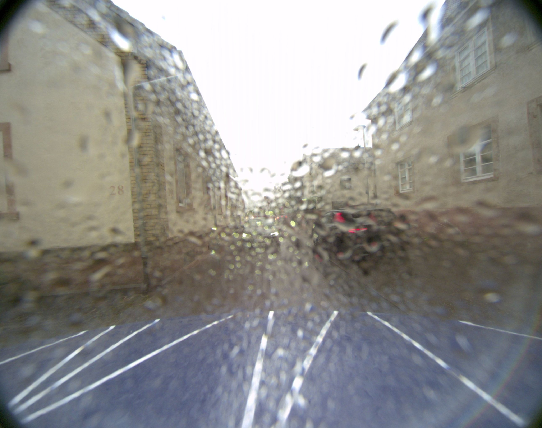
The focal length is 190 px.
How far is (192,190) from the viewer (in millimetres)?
6984

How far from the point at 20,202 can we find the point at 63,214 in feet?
2.84

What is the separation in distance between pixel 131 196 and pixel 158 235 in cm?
99

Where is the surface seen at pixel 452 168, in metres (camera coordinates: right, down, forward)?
(6.03, -1.59, 6.37)

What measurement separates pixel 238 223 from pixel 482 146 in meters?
20.4

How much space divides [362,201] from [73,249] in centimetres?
2300

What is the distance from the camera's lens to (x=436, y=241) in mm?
7111

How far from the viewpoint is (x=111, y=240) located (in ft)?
13.5

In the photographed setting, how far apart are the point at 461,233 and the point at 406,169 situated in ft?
12.0

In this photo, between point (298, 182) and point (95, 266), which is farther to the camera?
point (298, 182)

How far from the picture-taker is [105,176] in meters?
4.09

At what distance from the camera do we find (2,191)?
3.94 metres

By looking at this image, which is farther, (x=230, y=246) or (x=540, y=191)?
(x=230, y=246)

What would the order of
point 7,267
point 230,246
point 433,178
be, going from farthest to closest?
point 230,246
point 433,178
point 7,267

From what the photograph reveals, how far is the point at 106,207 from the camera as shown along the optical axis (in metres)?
4.13

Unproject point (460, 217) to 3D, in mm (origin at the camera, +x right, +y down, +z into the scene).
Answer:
(6082, 30, 6130)

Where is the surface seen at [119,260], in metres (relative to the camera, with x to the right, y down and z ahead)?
(-3.28, 0.94, 4.10)

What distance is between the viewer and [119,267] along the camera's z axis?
4084mm

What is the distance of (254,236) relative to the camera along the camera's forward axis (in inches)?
323

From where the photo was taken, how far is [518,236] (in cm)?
475

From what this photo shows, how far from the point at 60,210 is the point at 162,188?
1983mm

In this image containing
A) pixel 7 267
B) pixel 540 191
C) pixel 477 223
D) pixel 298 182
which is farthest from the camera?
pixel 298 182

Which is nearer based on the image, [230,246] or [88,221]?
[88,221]
